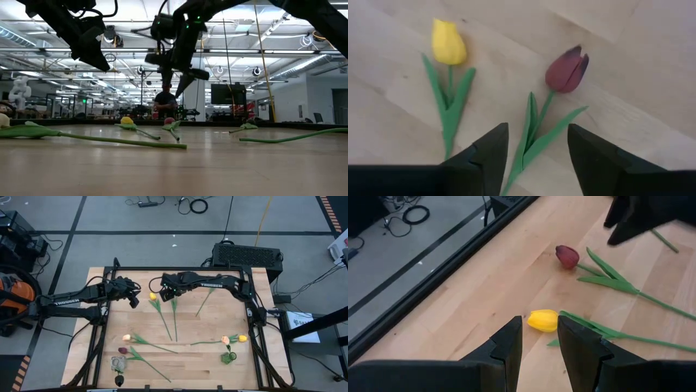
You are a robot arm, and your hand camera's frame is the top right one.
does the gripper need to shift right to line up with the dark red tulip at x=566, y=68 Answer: Yes.
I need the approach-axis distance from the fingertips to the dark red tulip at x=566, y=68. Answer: 6.4 cm.
